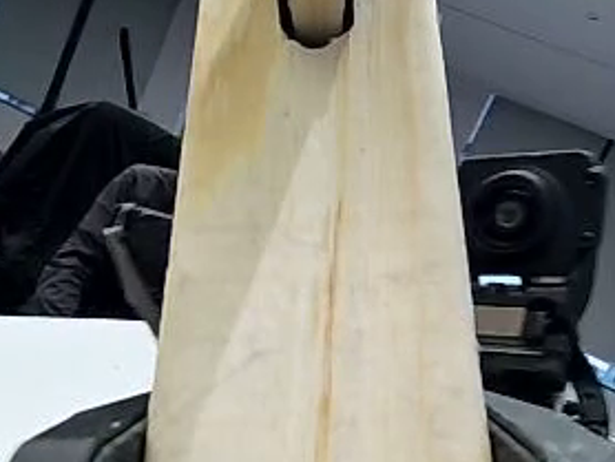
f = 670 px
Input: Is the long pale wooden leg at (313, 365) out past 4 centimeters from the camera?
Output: yes
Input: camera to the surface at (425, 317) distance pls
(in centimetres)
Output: approximately 8.6 centimeters
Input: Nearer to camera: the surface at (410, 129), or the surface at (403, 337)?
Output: the surface at (403, 337)
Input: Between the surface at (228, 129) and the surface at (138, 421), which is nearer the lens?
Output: the surface at (138, 421)
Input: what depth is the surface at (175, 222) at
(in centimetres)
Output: approximately 9.9 centimeters
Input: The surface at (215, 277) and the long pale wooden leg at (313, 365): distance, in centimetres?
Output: approximately 1.9 centimeters
